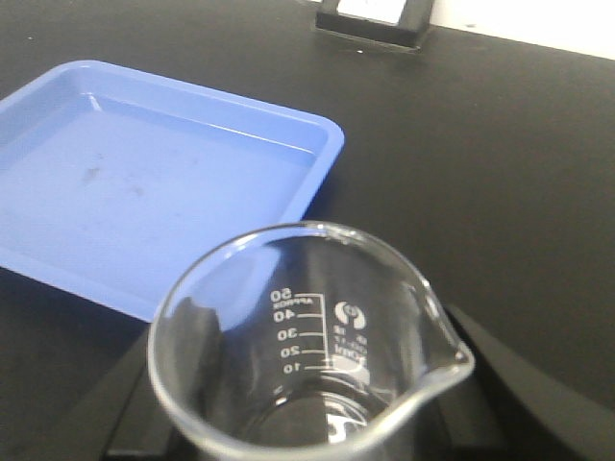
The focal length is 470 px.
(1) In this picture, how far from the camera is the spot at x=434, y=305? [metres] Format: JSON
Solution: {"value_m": 0.103}
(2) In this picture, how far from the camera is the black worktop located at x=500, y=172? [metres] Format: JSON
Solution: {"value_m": 0.465}
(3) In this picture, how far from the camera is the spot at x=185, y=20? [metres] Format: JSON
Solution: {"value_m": 0.691}
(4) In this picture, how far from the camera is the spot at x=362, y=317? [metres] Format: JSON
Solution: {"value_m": 0.119}
